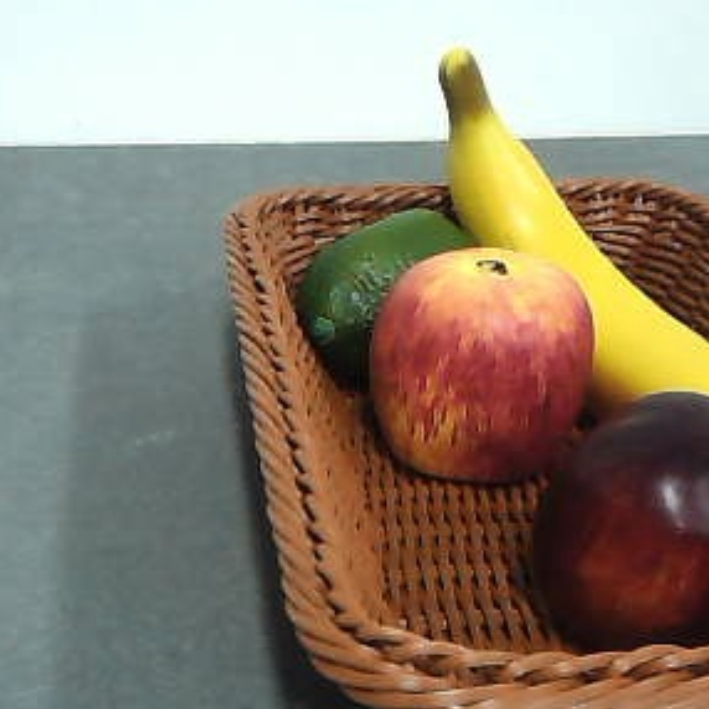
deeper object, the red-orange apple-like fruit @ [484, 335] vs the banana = the banana
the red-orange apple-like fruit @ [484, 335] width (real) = 0.067 m
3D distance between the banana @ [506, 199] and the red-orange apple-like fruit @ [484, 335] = 0.104 m
